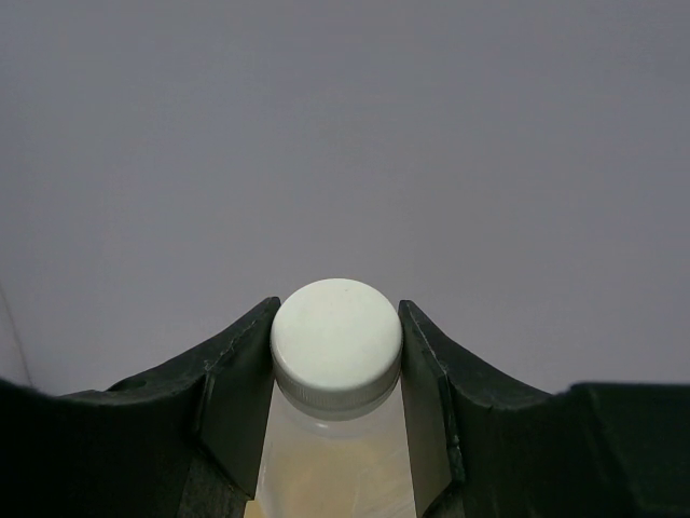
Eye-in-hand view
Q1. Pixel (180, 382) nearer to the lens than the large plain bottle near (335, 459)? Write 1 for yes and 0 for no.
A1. 1

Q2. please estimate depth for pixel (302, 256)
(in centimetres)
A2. 47 centimetres.

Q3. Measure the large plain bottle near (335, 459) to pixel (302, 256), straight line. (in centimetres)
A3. 21 centimetres.

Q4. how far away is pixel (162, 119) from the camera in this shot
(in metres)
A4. 0.43 metres.

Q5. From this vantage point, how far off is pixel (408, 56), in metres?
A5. 0.36 metres.

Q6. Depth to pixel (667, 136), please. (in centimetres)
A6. 35 centimetres.

